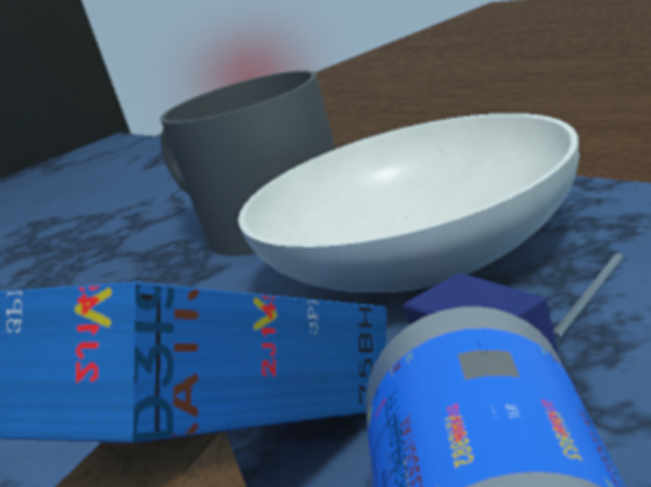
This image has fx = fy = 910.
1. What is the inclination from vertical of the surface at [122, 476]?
Approx. 90 degrees.
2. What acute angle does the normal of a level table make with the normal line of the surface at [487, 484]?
Approx. 4 degrees.
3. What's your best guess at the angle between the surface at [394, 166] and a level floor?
Approx. 56 degrees.
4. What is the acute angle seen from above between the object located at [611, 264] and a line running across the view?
Approx. 52 degrees.
